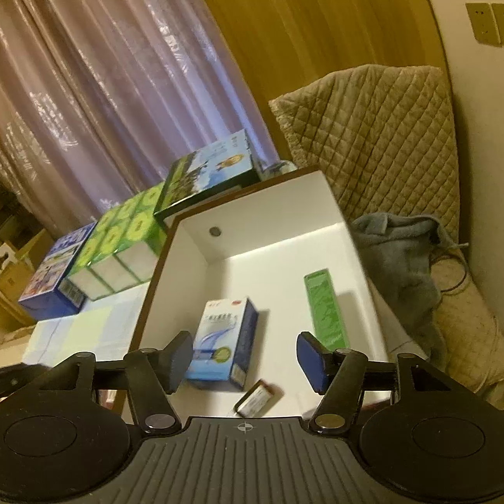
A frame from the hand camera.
(1) How wide does the hand have to open to take the blue-white carton at pixel <223, 343> (metres)? Format: JSON
Solution: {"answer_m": 0.074}
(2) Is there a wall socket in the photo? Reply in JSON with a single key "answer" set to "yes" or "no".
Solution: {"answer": "yes"}
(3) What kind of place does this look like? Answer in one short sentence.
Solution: It looks like a room in a home, with a curtain, a table and a quilted chair.
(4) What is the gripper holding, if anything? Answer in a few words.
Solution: Nothing, it's empty.
(5) Depth to the thing at pixel <257, 399>, please. (Unit: metres) Format: JSON
Solution: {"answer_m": 0.290}
